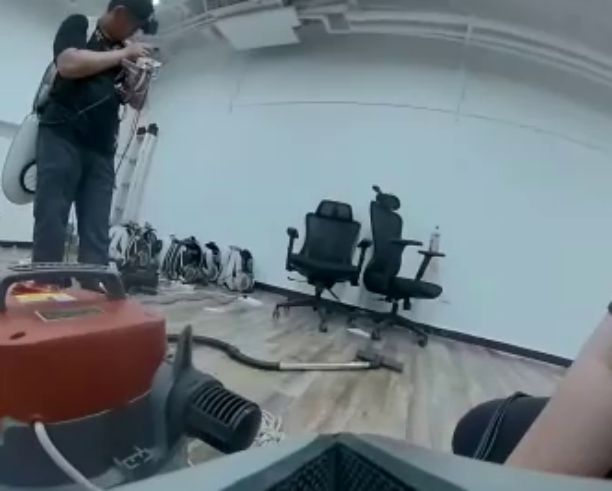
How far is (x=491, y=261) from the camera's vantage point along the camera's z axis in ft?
7.318

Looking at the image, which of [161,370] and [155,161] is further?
[155,161]

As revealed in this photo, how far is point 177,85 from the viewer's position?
3921 millimetres

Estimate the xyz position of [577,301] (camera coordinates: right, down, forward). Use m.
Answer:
(2.495, 0.406, 1.869)

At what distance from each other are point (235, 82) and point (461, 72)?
105.92 inches

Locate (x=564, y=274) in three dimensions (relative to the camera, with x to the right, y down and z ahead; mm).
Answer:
(2351, 159, 1952)

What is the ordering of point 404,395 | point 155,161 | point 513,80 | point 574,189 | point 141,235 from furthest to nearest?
point 155,161
point 141,235
point 513,80
point 574,189
point 404,395

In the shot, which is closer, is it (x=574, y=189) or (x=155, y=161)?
(x=574, y=189)

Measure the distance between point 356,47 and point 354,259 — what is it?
8.065 ft

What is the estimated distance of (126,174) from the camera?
394.8 centimetres

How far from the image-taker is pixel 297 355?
4.346 feet

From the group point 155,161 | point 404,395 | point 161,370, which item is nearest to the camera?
point 161,370

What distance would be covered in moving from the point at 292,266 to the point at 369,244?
609 millimetres

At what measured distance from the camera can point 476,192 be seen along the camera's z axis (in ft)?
7.697

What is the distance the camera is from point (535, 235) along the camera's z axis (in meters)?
2.101

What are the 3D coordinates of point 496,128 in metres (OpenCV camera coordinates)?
(1.791, -1.206, 2.332)

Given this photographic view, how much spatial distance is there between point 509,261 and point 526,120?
4.652 feet

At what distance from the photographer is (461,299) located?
2.288 m

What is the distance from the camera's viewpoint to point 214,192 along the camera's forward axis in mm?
3393

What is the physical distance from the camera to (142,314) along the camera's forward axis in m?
0.256

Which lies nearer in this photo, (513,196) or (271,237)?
(513,196)

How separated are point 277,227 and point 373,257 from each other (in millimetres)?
1241

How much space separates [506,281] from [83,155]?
3142 millimetres
